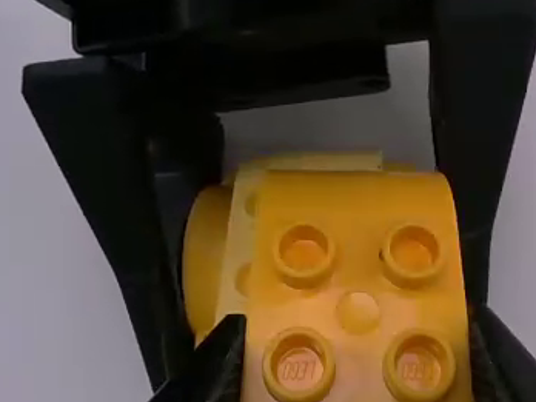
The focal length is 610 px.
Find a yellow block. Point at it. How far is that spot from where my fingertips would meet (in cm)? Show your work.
Where the fingertips would meet: pixel (360, 345), depth ~ 9.5 cm
Yellow block: pixel (356, 387), depth ~ 8.1 cm
Forward = object depth - fingertip depth = 8.1 - 9.5 = -1.4 cm
Right of the fingertips ~ -0.1 cm
Down from the fingertips ~ 0.1 cm
Total distance = sqrt(forward**2 + right**2 + down**2) = sqrt((-1.4)**2 + (-0.1)**2 + 0.1**2) = 1.4 cm
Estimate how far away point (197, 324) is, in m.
0.123
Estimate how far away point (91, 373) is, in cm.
14.7
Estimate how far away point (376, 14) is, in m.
0.110
